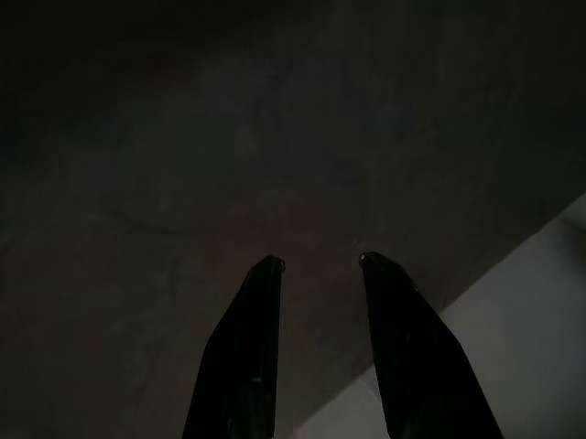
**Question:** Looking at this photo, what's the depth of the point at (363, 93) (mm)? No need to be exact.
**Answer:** 210 mm

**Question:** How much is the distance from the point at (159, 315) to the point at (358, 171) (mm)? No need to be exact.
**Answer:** 160 mm

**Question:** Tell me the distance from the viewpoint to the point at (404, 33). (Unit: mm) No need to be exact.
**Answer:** 199 mm

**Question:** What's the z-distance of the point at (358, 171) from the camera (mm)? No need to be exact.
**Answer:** 256 mm

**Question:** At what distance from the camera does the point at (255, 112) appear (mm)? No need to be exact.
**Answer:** 178 mm

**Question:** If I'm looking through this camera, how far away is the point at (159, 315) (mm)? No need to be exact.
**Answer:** 231 mm

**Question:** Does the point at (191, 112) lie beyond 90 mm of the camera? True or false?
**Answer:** true

